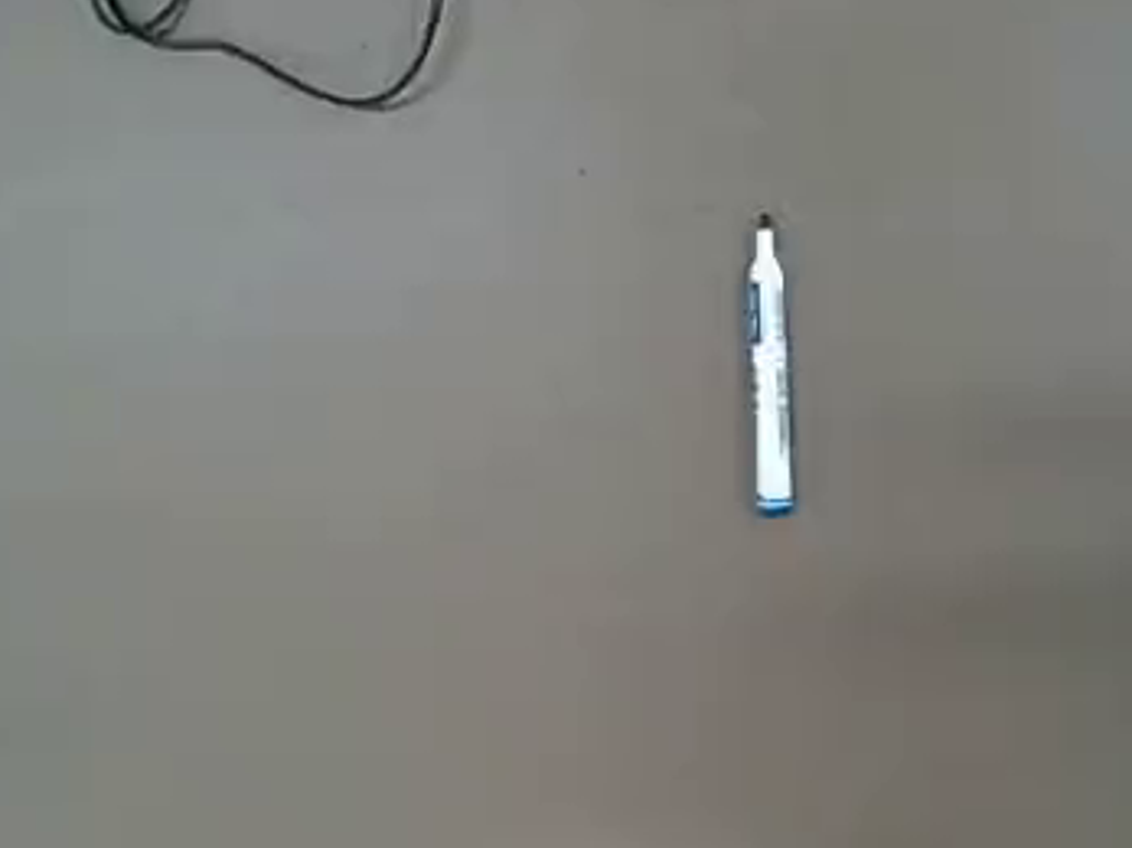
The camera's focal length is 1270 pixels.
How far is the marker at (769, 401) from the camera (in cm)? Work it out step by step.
True span ~ 13.5 cm
Endpoints: (761, 216), (775, 513)
Span in pixels = sqrt((775 - 761)**2 + (513 - 216)**2) = 297 px
Depth = focal length * true span / span in pixels = 1270 * 13.5 / 297 = 57.7 cm
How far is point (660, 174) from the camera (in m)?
0.575
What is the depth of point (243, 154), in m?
0.584
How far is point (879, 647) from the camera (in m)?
0.602
